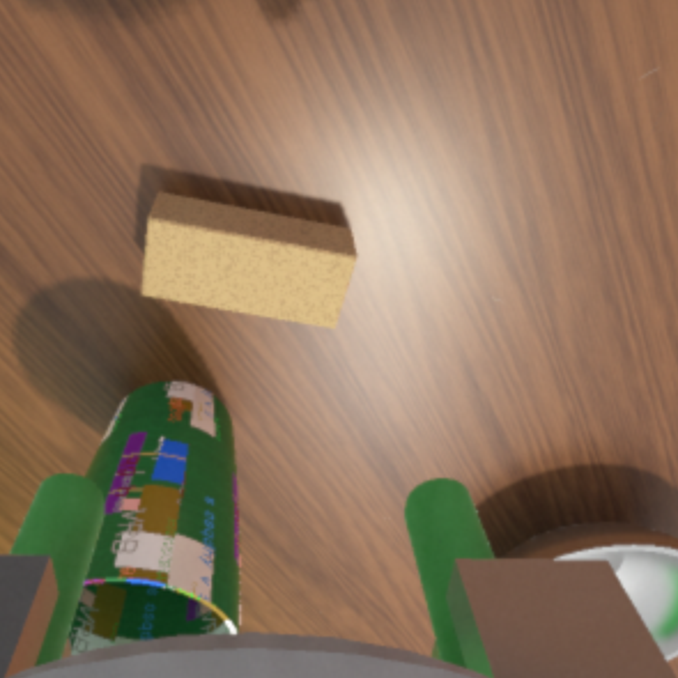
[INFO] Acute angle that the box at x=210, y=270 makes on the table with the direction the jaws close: 10 degrees
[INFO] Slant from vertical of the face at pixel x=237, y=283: 90 degrees
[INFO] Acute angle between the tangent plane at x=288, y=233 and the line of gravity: 1 degree
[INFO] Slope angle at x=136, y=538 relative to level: 88 degrees
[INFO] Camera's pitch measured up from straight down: 35 degrees
